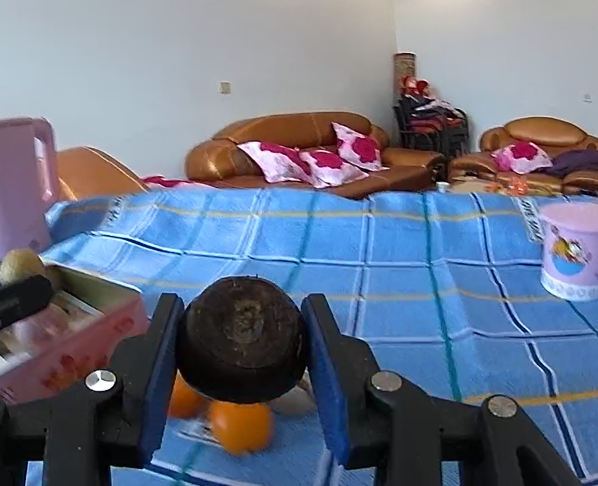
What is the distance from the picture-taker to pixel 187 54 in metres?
2.540

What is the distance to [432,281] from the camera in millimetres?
413

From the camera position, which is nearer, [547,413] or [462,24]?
[547,413]

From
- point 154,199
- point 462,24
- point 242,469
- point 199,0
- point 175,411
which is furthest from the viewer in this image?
point 462,24

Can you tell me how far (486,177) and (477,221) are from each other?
287.1 centimetres

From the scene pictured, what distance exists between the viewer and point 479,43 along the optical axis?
3.619 meters

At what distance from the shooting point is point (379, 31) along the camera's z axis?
4029 millimetres

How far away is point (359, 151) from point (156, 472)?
3139mm

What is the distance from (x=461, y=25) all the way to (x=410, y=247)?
14.231 feet

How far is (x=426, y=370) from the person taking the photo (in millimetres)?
275

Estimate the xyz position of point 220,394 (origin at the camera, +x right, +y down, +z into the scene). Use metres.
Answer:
(-0.020, 0.042, 0.103)

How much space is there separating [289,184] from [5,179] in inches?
77.81

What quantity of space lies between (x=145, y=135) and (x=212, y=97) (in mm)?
612

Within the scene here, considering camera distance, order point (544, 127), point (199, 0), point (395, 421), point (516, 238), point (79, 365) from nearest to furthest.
point (395, 421)
point (79, 365)
point (516, 238)
point (199, 0)
point (544, 127)

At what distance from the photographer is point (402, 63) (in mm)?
4294

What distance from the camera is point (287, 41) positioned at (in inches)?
124.03

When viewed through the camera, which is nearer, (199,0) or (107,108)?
(107,108)

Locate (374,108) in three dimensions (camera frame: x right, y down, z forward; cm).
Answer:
(85.9, -143.9, 412.5)

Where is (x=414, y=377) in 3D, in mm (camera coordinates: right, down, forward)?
(86, 98, 270)

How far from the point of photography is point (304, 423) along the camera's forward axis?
23.7 centimetres

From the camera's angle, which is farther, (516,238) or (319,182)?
(319,182)

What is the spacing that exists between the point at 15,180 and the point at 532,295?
67.8 centimetres

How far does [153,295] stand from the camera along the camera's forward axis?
40.4 centimetres
